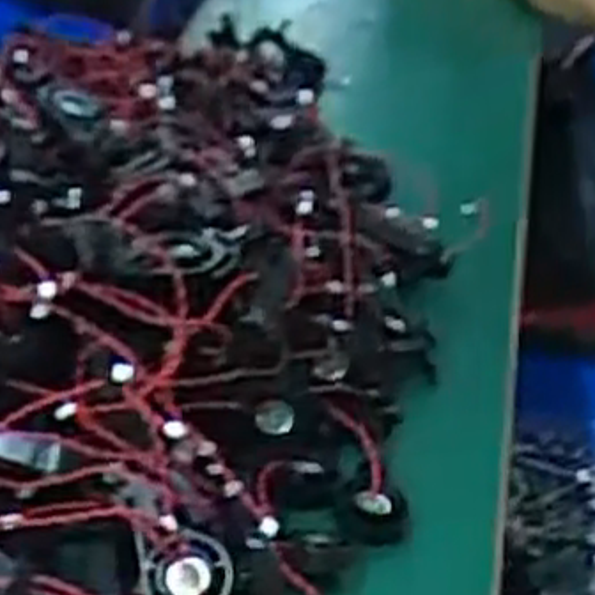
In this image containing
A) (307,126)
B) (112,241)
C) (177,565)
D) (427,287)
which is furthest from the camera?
(307,126)

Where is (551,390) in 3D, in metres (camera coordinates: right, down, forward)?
(0.184, 0.069, 0.941)

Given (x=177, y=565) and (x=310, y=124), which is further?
(x=310, y=124)

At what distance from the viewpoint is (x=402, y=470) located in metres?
0.541

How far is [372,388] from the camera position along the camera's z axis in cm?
54.9

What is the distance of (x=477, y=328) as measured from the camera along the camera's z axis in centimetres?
62.9

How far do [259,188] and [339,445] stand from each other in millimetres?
125

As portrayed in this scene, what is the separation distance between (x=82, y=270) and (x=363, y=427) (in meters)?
0.139

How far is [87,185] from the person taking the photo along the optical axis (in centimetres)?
49.8

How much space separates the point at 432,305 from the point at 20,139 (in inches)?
8.78

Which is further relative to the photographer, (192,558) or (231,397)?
(231,397)

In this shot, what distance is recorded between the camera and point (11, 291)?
1.426 ft

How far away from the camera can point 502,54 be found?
1.024m

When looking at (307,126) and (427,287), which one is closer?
(427,287)

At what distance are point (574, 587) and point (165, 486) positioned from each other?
0.463 metres

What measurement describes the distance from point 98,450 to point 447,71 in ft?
2.039

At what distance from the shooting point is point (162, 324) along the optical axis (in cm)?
46.0

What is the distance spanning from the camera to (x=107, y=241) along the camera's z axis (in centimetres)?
46.0

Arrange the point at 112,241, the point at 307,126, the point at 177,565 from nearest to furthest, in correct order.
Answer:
the point at 177,565, the point at 112,241, the point at 307,126

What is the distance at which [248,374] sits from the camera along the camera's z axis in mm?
499

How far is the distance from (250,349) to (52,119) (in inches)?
4.86

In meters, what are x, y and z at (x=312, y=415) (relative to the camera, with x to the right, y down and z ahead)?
(0.006, 0.048, 0.516)

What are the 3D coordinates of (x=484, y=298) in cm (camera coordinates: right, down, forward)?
(9.4, 0.1, 65.7)
